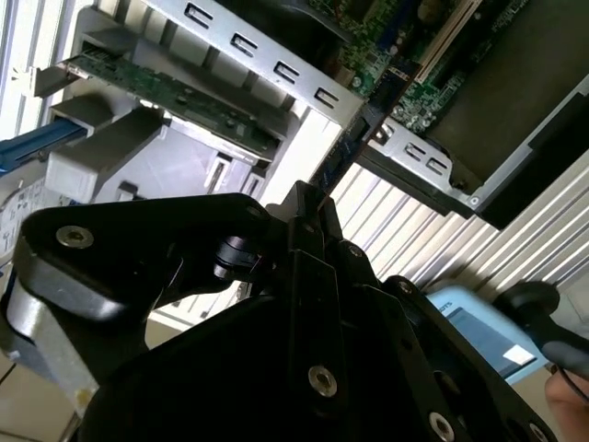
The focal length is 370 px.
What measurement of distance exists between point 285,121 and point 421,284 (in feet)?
0.855

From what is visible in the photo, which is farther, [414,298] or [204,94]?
[204,94]

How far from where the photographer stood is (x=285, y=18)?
0.559ft

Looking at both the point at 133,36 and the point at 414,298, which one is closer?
the point at 414,298

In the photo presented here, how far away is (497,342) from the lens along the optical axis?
0.453 metres

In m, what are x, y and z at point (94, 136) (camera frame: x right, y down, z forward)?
(-0.144, -0.060, 0.260)

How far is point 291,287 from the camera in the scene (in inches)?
3.32

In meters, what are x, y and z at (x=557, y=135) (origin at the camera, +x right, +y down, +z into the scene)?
(0.134, -0.043, 0.183)

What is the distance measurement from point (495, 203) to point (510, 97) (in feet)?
0.348

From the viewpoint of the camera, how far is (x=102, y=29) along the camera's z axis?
0.971ft

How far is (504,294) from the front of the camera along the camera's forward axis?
45.4cm

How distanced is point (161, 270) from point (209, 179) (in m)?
0.299

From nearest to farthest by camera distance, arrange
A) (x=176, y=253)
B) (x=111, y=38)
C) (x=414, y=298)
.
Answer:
(x=176, y=253)
(x=414, y=298)
(x=111, y=38)

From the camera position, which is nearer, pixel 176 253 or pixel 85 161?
pixel 176 253

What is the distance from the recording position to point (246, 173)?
36.6 cm

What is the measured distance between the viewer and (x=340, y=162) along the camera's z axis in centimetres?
15.1

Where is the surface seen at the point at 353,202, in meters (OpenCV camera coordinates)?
(0.064, -0.019, 0.389)

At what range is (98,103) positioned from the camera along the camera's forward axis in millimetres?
332

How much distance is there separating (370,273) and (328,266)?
0.92 inches

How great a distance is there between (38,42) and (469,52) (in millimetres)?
372

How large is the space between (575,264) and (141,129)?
507 millimetres

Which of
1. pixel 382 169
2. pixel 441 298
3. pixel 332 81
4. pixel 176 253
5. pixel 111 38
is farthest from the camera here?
pixel 441 298

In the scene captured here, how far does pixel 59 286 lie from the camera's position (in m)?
0.066
